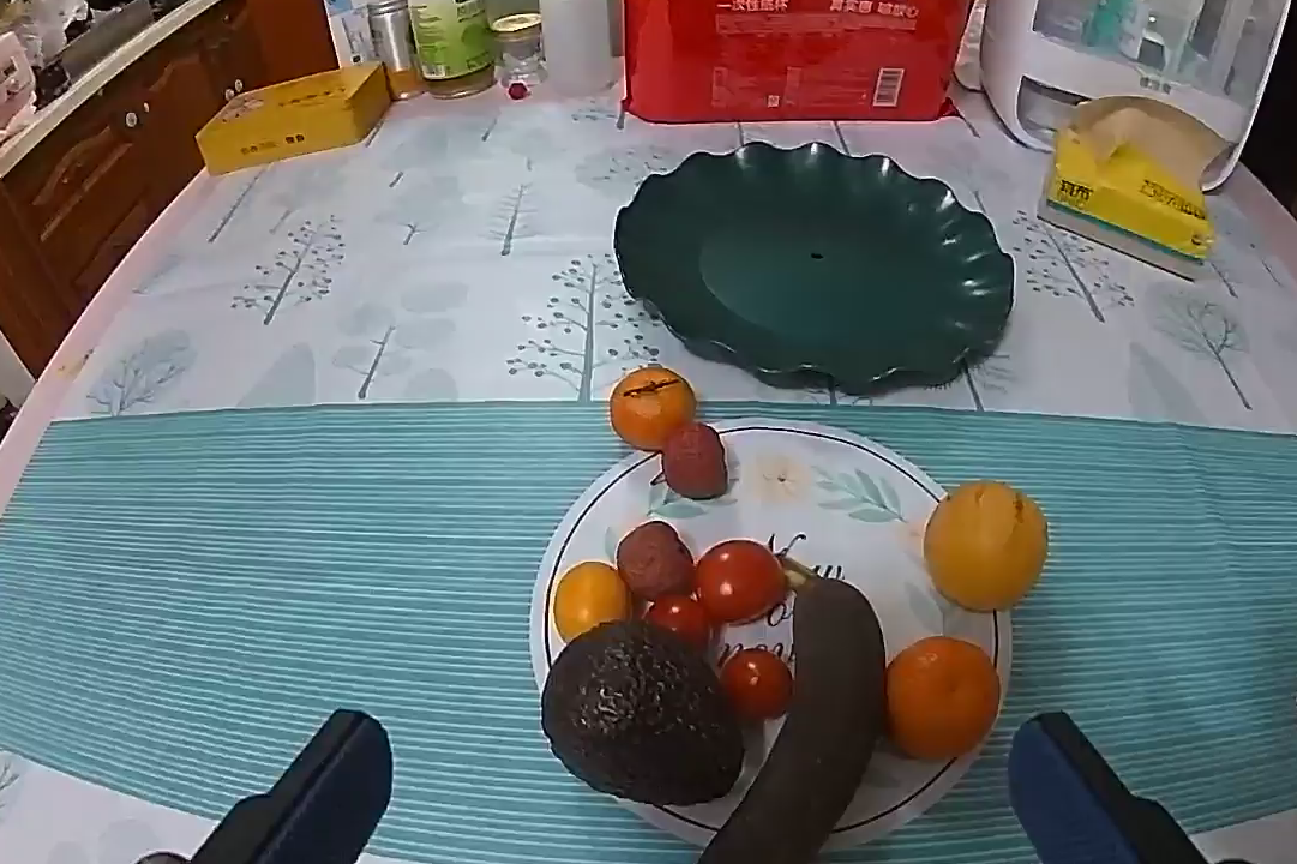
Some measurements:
To reach the horizontal middle of the picture, the small orange at <946, 695> must slide left.
The small orange at <946, 695> lies, in relation to the teal cloth at <186, 587>, on the right side of it in the image.
If the small orange at <946, 695> were picked up and set down at the dark bumpy avocado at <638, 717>, it would have traveled across the image to the left.
Horizontally in the image, the white plate at <826, 495> is, relative to the teal cloth at <186, 587>, to the right.
the on-screen vertical direction for getting the dark bumpy avocado to the teal cloth at <186, 587> is up
toward the white plate at <826, 495>, the camera-relative depth direction for the dark bumpy avocado: farther
Along the image's vertical axis, the small orange at <946, 695> is displaced from the white plate at <826, 495> in this direction: down.
